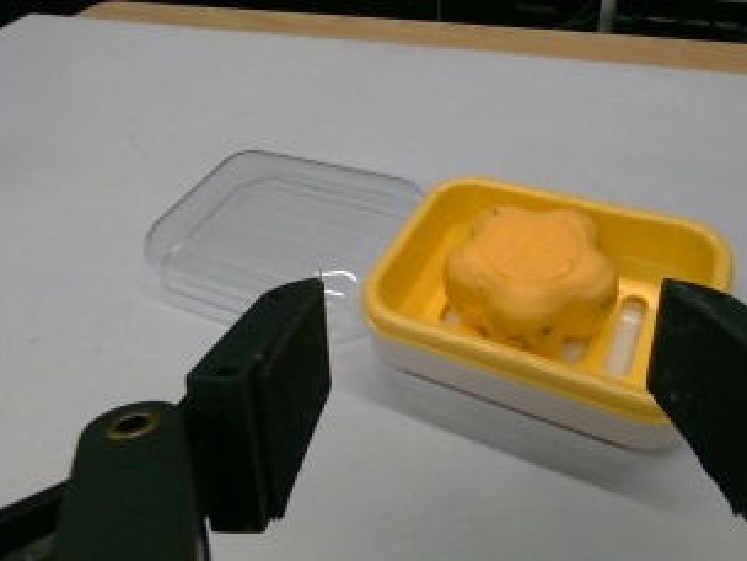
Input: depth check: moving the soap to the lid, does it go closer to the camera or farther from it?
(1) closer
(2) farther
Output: 2
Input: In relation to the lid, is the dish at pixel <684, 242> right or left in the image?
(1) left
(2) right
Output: 2
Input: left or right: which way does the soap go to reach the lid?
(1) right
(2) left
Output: 2
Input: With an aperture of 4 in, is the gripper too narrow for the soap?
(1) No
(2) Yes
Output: 1
